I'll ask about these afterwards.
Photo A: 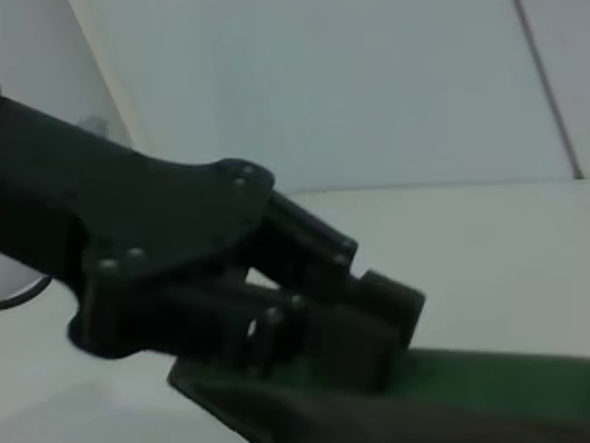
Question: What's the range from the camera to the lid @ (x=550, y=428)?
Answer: 0.279 m

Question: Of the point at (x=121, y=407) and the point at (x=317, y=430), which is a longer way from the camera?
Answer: The point at (x=121, y=407)

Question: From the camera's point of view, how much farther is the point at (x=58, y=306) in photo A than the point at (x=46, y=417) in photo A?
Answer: 0.171 m

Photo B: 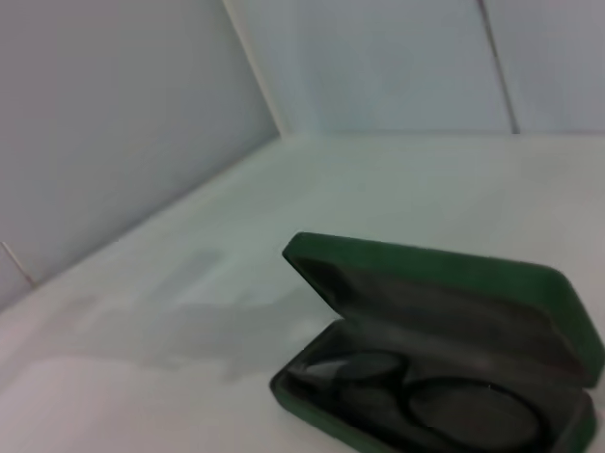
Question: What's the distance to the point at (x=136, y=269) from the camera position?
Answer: 0.597 m

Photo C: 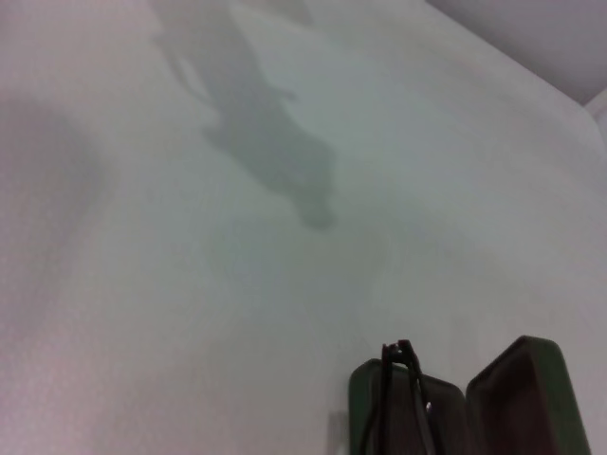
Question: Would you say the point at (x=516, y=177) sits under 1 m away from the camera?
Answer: Yes

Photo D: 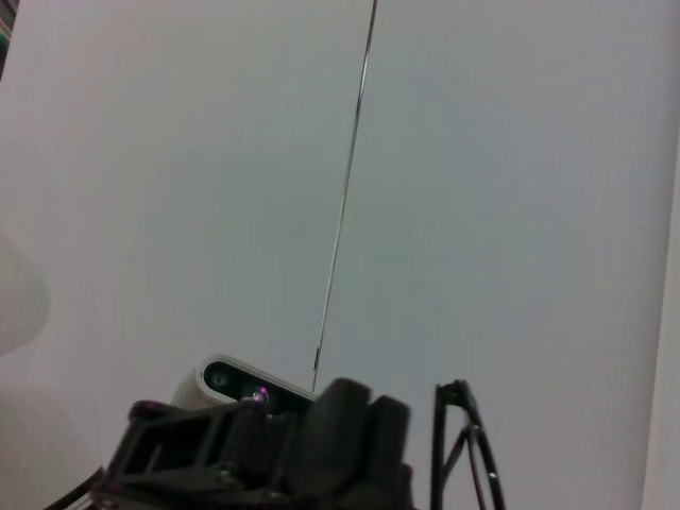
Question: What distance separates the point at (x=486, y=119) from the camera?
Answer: 0.696 m

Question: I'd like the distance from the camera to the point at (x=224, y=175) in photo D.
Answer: 0.686 m

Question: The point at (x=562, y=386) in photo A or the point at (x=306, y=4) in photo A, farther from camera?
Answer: The point at (x=306, y=4) in photo A

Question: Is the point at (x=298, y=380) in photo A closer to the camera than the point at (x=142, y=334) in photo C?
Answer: No

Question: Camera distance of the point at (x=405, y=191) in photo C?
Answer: 0.401 m

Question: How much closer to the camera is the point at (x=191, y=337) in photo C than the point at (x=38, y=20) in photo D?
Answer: 0.446 m

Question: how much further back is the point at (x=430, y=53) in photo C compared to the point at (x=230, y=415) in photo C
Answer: 0.299 m

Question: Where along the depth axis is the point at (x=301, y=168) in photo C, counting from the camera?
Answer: 0.352 m

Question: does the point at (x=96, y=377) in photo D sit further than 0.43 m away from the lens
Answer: Yes

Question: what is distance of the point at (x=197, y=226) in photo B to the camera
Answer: 0.636 m

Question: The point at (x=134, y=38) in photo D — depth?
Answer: 0.696 m

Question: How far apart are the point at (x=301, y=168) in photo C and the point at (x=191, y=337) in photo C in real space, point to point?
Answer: 0.140 m

